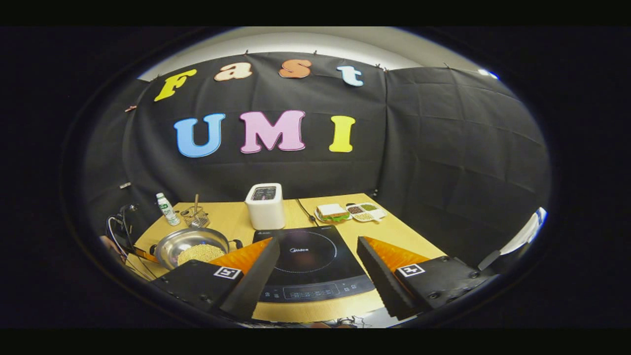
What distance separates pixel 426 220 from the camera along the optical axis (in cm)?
80.7

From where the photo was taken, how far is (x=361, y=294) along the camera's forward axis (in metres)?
0.23

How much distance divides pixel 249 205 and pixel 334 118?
776 mm

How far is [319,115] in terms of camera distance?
0.82 m

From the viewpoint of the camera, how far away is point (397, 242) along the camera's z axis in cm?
41.4

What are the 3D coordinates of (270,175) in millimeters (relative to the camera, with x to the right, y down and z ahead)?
(-275, -95, 884)

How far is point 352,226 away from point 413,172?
0.71 metres

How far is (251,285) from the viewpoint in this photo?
6.7 centimetres

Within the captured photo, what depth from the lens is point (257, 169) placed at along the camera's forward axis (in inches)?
33.35

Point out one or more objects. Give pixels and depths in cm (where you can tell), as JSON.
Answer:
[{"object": "snack tray", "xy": [365, 212], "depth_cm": 62.0}, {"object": "pot", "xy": [180, 242]}, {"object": "white toaster", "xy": [265, 206], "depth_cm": 46.5}, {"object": "sandwich plate", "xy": [332, 212], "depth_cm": 56.9}, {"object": "cooktop", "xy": [307, 259], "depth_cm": 33.9}]

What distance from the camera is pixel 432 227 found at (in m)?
0.76

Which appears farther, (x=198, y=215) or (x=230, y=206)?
(x=230, y=206)

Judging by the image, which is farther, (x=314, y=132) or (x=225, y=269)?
(x=314, y=132)

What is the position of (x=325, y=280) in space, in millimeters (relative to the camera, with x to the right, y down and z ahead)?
(20, 230, 269)

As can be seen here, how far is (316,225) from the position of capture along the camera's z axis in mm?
548

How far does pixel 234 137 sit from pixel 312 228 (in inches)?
28.51

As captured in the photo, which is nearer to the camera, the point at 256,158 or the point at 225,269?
the point at 225,269

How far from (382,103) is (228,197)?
4.517 feet
